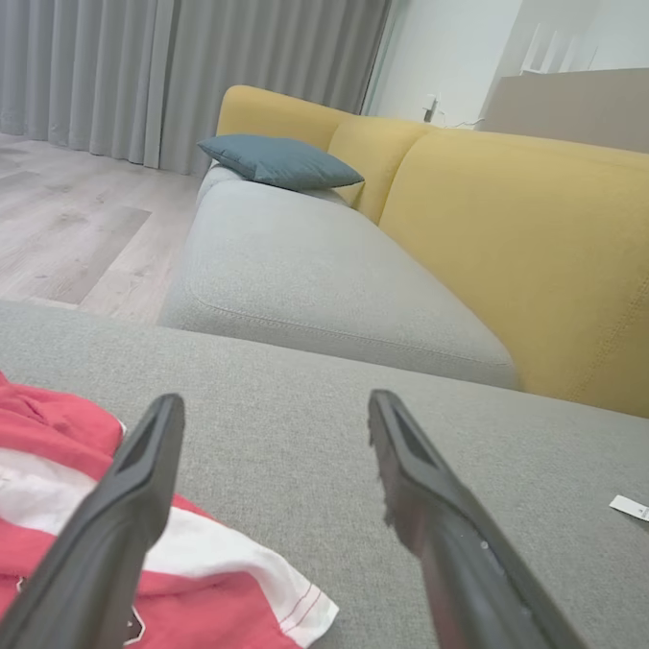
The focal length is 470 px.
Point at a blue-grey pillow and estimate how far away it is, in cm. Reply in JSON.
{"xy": [278, 161], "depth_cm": 161.9}
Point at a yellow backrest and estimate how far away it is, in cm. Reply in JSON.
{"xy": [629, 260], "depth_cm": 63.0}
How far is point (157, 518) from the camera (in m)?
0.083
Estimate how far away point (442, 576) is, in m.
0.067
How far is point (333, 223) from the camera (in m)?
1.206
